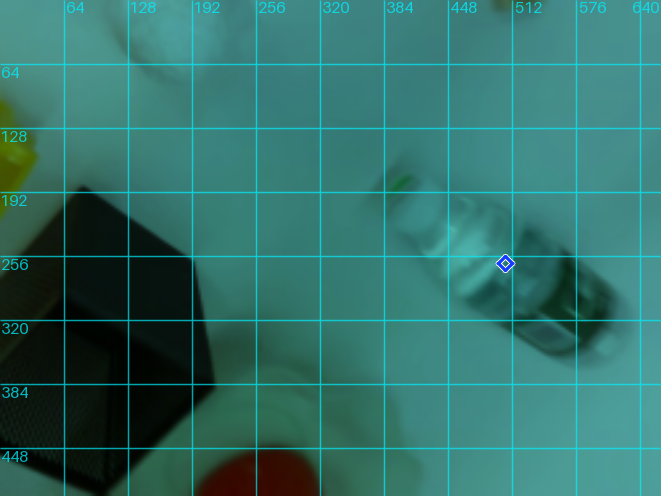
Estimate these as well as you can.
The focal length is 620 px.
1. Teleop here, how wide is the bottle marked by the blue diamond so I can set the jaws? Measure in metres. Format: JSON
{"value_m": 0.057}
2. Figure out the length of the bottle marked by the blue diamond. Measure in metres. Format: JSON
{"value_m": 0.177}
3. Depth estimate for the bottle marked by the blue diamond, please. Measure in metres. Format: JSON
{"value_m": 0.335}
